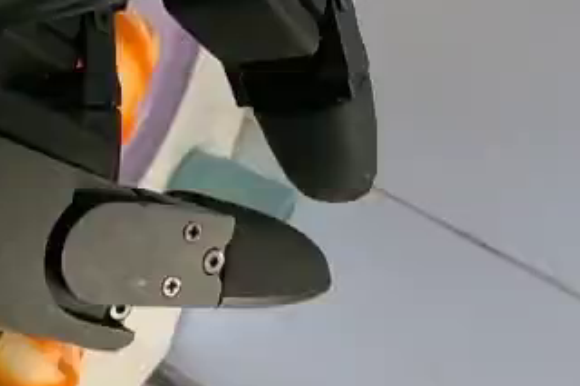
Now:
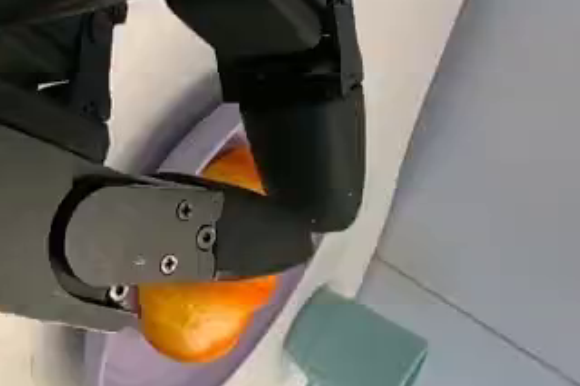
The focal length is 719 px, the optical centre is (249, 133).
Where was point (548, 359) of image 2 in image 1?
[406, 198]
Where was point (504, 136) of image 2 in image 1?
out of view
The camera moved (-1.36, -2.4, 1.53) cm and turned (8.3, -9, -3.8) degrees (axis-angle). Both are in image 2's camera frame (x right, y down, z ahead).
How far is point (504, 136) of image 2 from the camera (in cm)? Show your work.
Same point in image 1: out of view, so can't triangulate
Estimated depth ~ 56.5 cm
